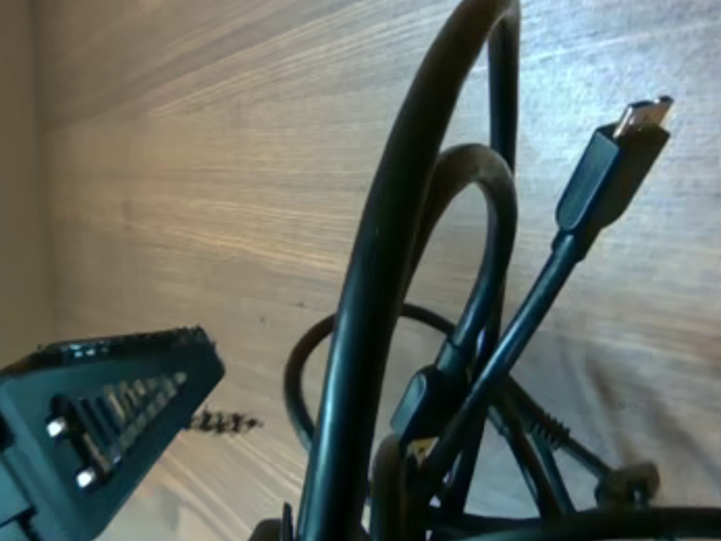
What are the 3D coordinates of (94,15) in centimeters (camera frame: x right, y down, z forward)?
(-24.1, -23.0, 60.3)

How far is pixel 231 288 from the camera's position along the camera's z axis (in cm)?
46.5

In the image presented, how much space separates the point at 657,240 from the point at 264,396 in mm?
284

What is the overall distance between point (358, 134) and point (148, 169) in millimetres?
266

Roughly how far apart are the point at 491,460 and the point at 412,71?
181 millimetres

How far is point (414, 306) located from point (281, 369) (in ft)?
0.43

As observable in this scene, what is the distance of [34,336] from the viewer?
0.79 m

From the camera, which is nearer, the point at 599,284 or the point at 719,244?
the point at 719,244

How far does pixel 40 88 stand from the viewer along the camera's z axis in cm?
74.8

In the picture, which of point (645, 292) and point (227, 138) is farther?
point (227, 138)

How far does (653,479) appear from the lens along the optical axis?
0.24m

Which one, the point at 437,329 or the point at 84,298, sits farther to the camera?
the point at 84,298

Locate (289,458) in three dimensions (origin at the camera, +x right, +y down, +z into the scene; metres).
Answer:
(-0.046, 0.122, 0.431)

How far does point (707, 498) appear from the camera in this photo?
9.20 inches

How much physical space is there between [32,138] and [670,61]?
726 mm

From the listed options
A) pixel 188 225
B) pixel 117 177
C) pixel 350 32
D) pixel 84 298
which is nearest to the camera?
pixel 350 32

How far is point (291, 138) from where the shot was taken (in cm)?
39.2

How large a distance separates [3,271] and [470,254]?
25.88 inches

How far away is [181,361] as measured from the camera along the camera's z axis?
0.789 feet

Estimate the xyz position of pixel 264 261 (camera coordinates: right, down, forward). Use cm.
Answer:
(-6.2, -0.6, 43.0)

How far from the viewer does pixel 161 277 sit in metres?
0.56

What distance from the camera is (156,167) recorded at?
0.54 metres

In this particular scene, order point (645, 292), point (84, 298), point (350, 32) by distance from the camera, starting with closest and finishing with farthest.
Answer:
point (645, 292)
point (350, 32)
point (84, 298)
